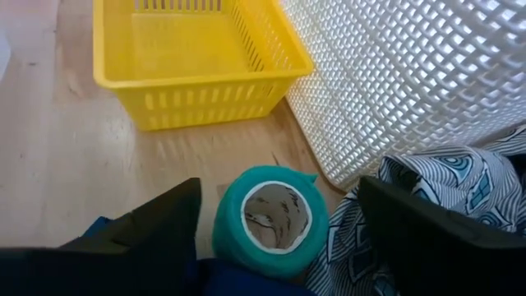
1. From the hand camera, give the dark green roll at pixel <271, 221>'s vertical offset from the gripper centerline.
3.6 cm down
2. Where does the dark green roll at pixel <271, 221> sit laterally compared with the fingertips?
0.4 cm to the left
